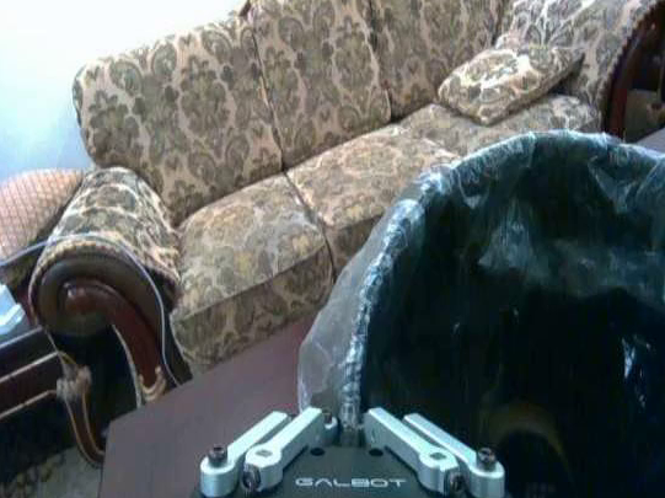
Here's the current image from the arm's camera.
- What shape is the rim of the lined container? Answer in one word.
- Round
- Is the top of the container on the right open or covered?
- Its top is open.
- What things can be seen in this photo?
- A patterned sofa with a cushion, a dark bin with a clear plastic liner, a reddish-brown tabletop and a robot gripper are in view.
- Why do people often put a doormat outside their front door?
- It lets people wipe dirt and water off their shoes before they come inside.
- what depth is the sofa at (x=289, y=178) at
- around 169.4 cm
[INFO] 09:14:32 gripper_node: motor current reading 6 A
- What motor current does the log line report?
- The log line reports a motor current of 6 A.
